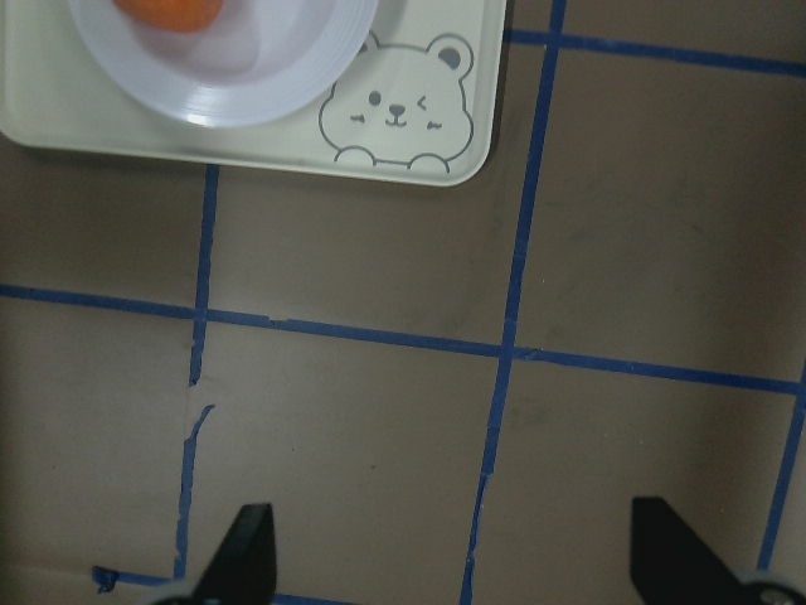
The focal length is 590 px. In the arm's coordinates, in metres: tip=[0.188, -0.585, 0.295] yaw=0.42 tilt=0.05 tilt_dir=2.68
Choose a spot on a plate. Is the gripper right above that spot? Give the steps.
Plate: at (270, 56)
Spot straight below the gripper: (433, 346)
Error right in the image ≈ -0.118 m
Error up in the image ≈ 0.221 m
Image right, in the arm's axes = (cos(yaw), sin(yaw)) = (cos(0.42), sin(0.42)) = (0.913, 0.408)
Image up, in the arm's axes = (-sin(yaw), cos(yaw)) = (-0.408, 0.913)
Move = error right · image right + error up · image up = -0.118 · (0.913, 0.408) + 0.221 · (-0.408, 0.913) = (-0.198, 0.154) m
Target = tip + move = (0.188, -0.585) + (-0.198, 0.154) = (-0.010, -0.431) m
Distance to move = √((-0.198)² + 0.154²) = 0.251 m
Lined up (within 0.02 m)? 0.251 ≥ 0.02, so no
